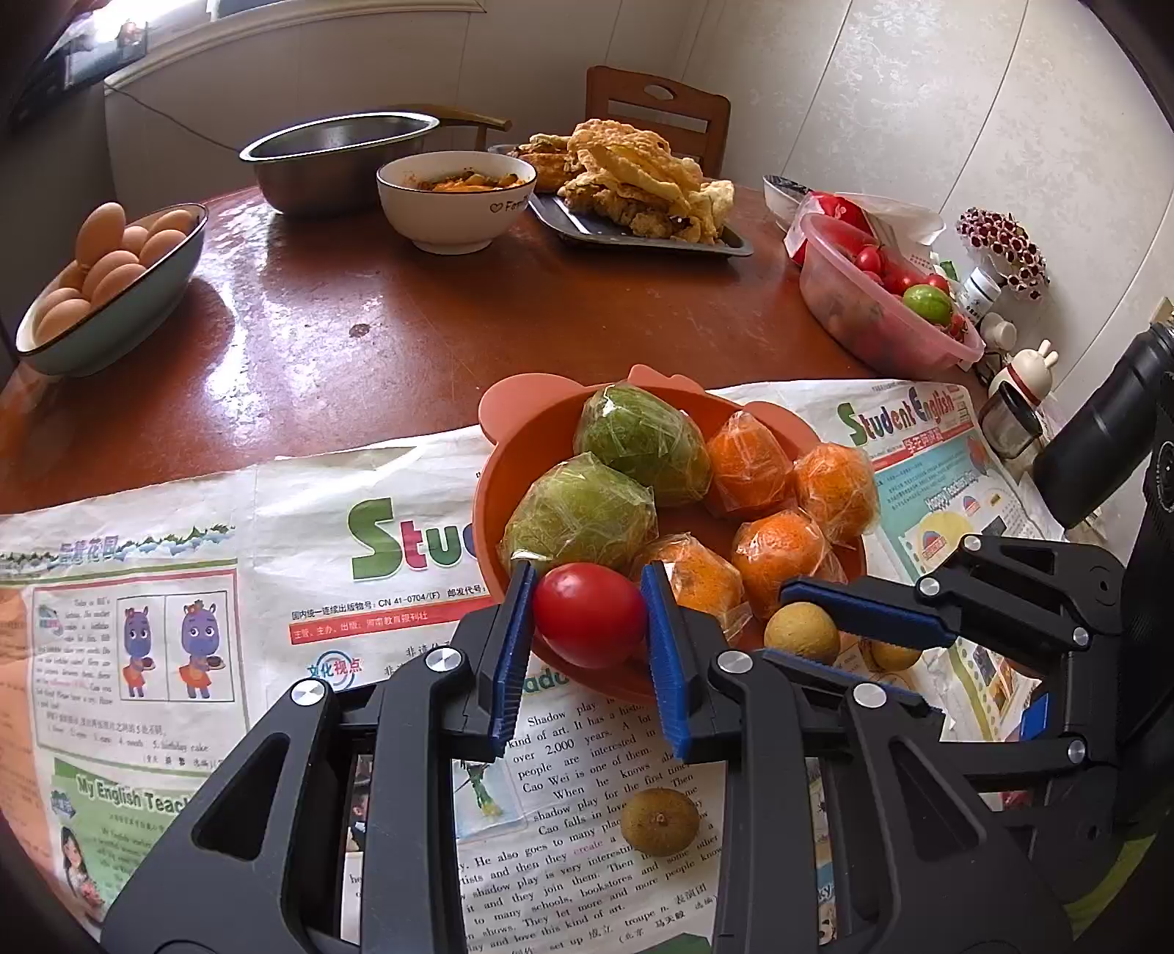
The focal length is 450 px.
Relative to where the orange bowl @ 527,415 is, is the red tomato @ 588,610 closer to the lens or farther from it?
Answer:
closer
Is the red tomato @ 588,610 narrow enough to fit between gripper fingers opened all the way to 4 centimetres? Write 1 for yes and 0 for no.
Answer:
1
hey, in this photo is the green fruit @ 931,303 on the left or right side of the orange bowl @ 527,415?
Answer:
right
